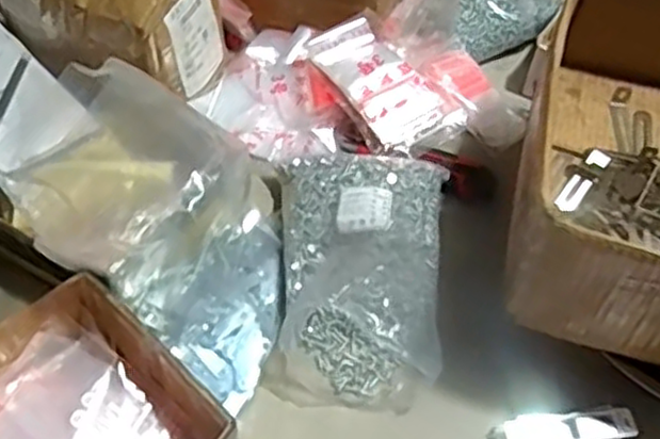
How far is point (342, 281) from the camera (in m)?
0.599
